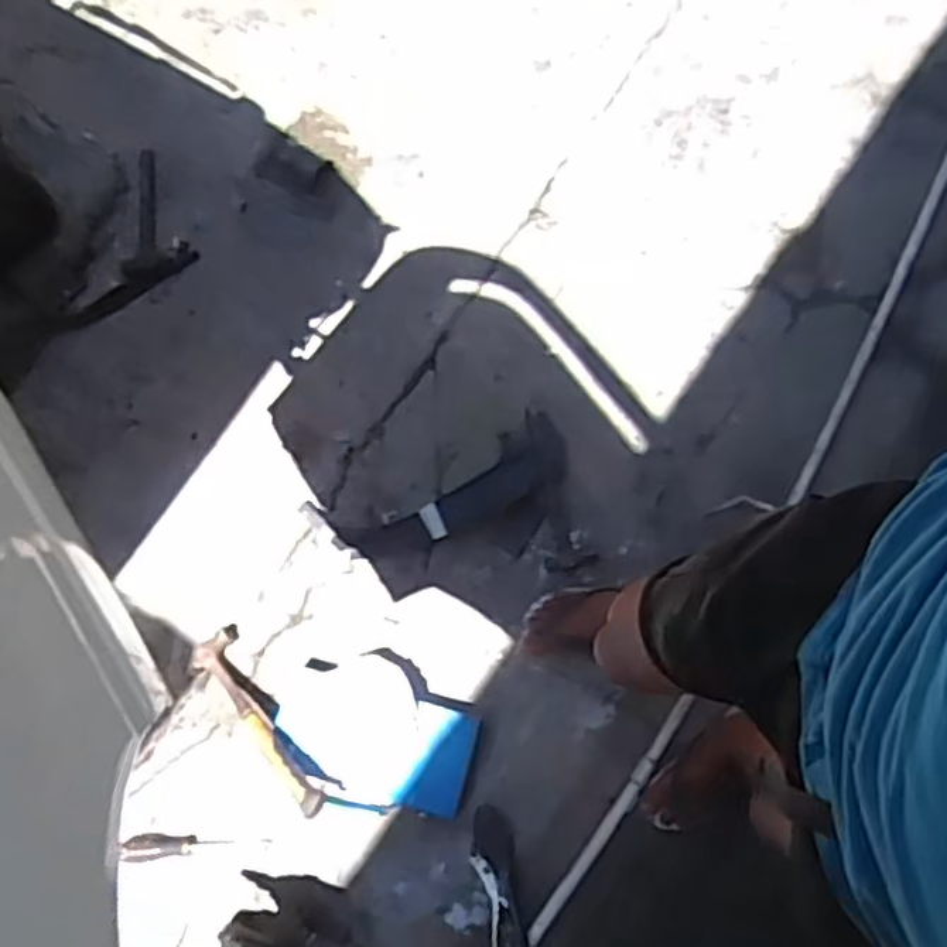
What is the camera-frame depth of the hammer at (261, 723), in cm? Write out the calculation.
Opposite edges: (212, 636), (308, 817)
Real size across the line of sight: about 31.4 cm
Size in pixels = sqrt((308 - 212)^2 + (817 - 636)^2) = 205 px
Focal length: about 850 px
Depth = focal length * real size / size in pixels = 850 * 31.4 / 205 = 130.2 cm
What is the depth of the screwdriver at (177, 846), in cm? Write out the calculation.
Opposite edges: (119, 857), (235, 840)
Real size across the line of sight: about 17.5 cm
Size in pixels = sqrt((235 - 119)^2 + (857 - 840)^2) = 117 px
Depth = focal length * real size / size in pixels = 850 * 17.5 / 117 = 127.1 cm
